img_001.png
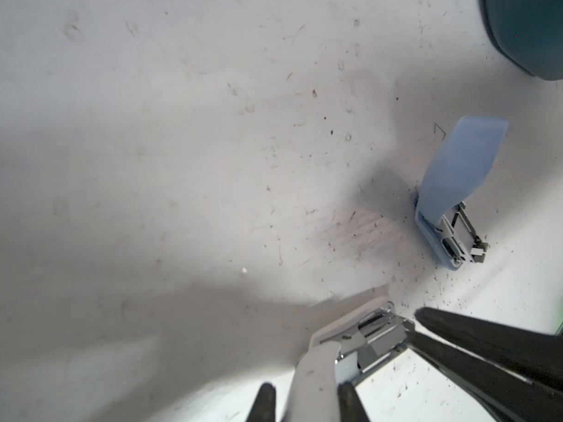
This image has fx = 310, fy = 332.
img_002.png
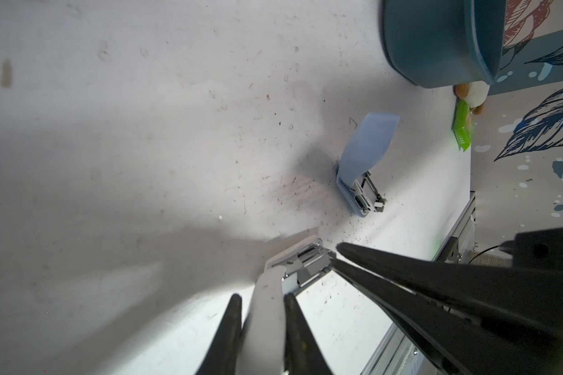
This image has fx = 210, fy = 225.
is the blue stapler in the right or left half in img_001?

right

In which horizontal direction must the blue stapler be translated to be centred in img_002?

left

